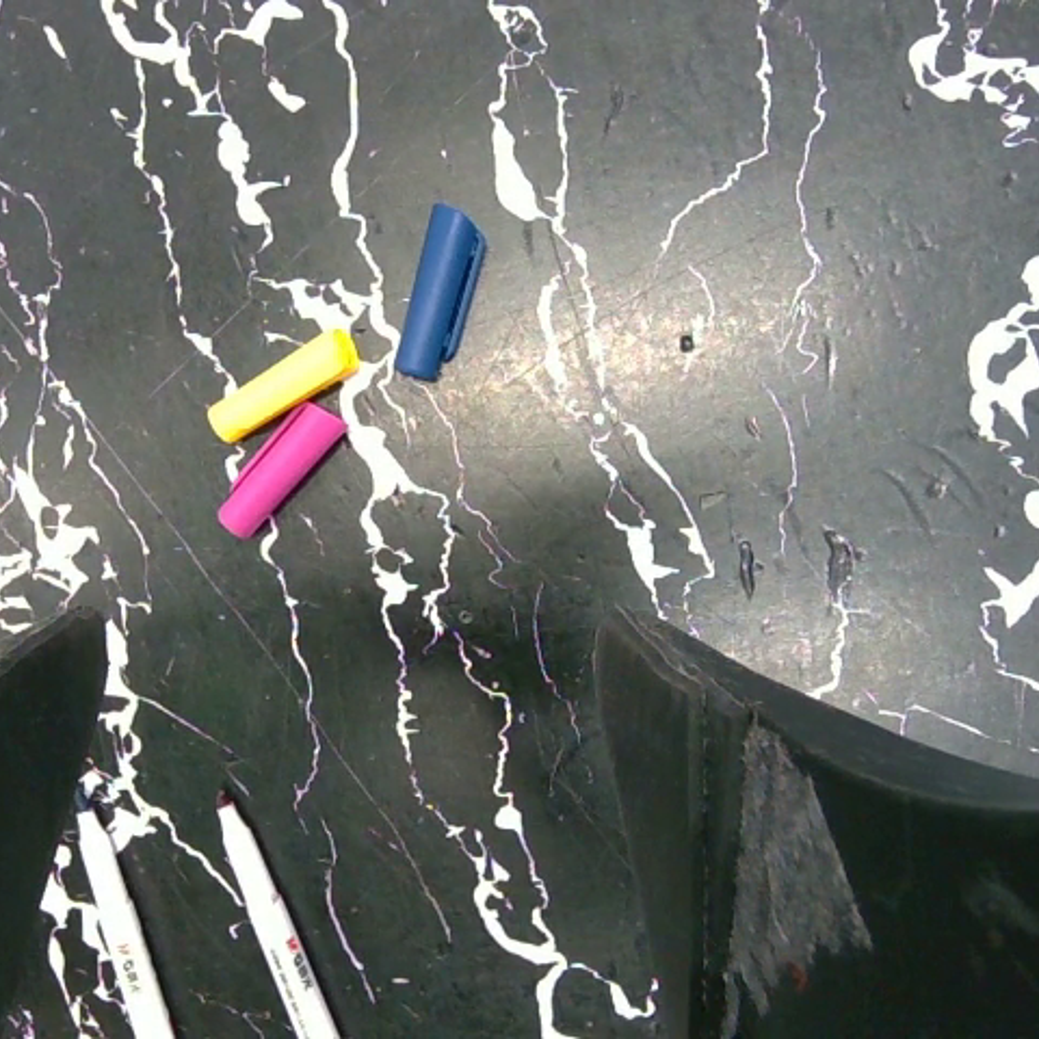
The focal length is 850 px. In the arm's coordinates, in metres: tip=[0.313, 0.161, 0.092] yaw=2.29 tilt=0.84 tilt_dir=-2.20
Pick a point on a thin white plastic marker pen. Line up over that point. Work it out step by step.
Thin white plastic marker pen: pixel (271, 921)
Spot straight below the gripper: (427, 572)
Error right in the picture ~ -0.041 m
Error up in the picture ~ -0.097 m
Picture right, in the arm's axes = (cos(yaw), sin(yaw)) = (cos(2.29), sin(2.29)) = (-0.659, 0.752)
Picture up, in the arm's axes = (-sin(yaw), cos(yaw)) = (-0.752, -0.659)
Move = error right * picture right + error up * picture up = -0.041 * (-0.659, 0.752) + (-0.097) * (-0.752, -0.659) = (0.100, 0.033) m
Goal = tip + move = (0.313, 0.161) + (0.100, 0.033) = (0.413, 0.194) m
Length of the move = sqrt(0.100**2 + 0.033**2) = 0.105 m
Already lined up (within 0.02 m)? 0.105 >= 0.02, so no
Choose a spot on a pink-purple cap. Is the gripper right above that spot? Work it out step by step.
Pink-purple cap: pixel (310, 431)
Spot straight below the gripper: (427, 572)
Error right in the picture ~ -0.028 m
Error up in the picture ~ 0.036 m
Picture right, in the arm's axes = (cos(yaw), sin(yaw)) = (cos(2.29), sin(2.29)) = (-0.659, 0.752)
Picture up, in the arm's axes = (-sin(yaw), cos(yaw)) = (-0.752, -0.659)
Move = error right * picture right + error up * picture up = -0.028 * (-0.659, 0.752) + 0.036 * (-0.752, -0.659) = (-0.009, -0.045) m
Goal = tip + move = (0.313, 0.161) + (-0.009, -0.045) = (0.304, 0.116) m
Length of the move = sqrt((-0.009)**2 + (-0.045)**2) = 0.046 m
Lined up (within 0.02 m)? 0.046 >= 0.02, so no
